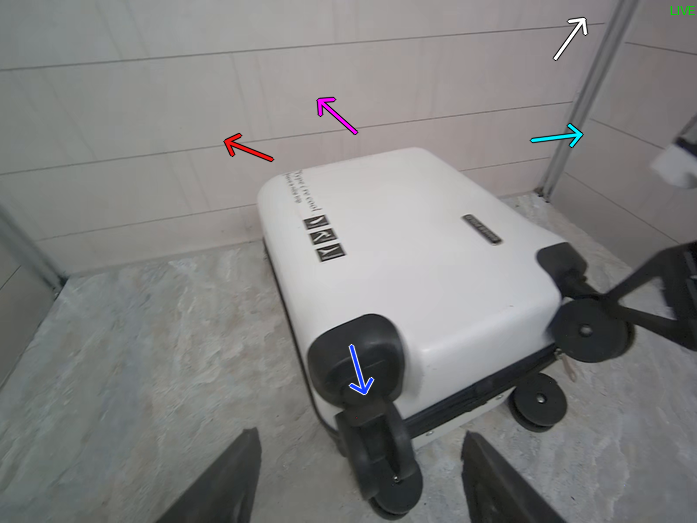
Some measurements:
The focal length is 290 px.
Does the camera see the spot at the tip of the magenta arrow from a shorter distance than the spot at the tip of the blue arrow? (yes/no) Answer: No.
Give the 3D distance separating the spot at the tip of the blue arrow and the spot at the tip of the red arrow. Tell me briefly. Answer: Around 53.7 cm, point to point.
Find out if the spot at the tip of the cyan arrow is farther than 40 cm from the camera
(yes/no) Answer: Yes.
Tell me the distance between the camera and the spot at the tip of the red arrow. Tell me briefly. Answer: About 58.4 cm.
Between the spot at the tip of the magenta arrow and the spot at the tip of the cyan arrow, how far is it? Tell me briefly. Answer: Best guess: 63.8 cm.
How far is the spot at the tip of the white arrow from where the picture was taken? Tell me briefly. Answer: Around 59.6 cm.
